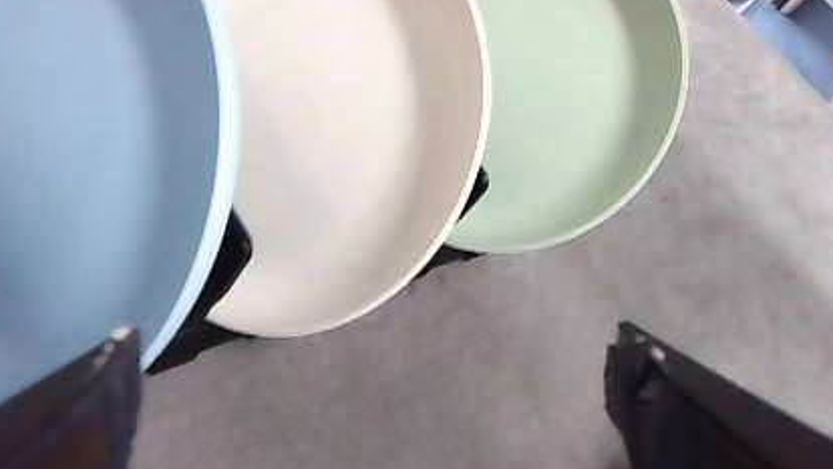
The axial distance from the jaws to the blue plate at <41, 119> is 22.7 cm.
Laterally, the blue plate at <41, 119> lies away from the gripper tips by 13.1 cm to the left.
